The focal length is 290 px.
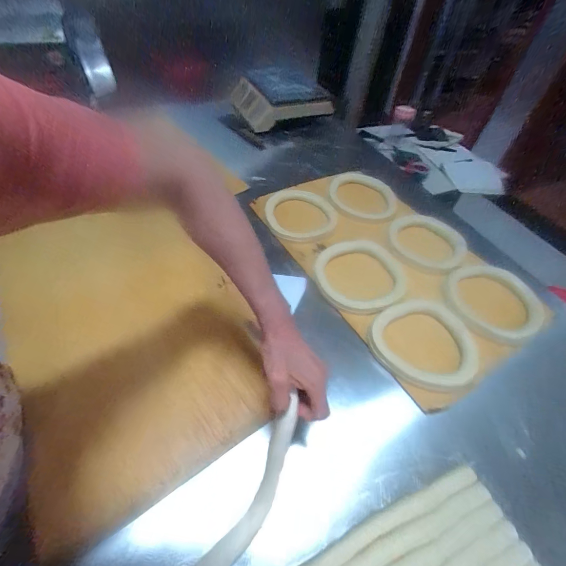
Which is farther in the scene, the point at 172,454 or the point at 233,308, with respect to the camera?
the point at 233,308

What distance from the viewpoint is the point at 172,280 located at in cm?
65.0

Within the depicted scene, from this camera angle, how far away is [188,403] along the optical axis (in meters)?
0.51

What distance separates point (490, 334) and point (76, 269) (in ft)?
2.97

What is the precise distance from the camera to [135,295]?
2.099 feet

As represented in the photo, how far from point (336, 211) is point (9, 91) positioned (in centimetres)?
83.4

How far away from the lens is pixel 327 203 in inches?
36.72

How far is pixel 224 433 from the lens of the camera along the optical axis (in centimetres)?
47.5

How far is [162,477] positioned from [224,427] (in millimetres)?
107

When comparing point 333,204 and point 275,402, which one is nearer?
point 275,402

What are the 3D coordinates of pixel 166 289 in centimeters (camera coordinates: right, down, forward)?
(-25.9, 1.3, 65.1)

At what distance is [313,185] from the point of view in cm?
104.0

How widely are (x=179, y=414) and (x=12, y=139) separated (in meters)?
0.43

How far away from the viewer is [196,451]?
457mm

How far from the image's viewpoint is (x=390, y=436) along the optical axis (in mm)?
1063

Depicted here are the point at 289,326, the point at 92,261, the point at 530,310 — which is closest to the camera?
the point at 289,326

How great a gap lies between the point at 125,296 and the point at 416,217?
2.807 feet

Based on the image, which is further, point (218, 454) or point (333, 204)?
point (333, 204)

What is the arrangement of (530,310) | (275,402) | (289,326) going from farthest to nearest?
(530,310) > (289,326) > (275,402)

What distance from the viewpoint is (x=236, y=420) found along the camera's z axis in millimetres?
488

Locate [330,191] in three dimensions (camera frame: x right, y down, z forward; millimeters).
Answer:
(164, -316, 1011)

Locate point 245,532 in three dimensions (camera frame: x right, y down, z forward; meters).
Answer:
(-0.050, 0.331, 0.390)
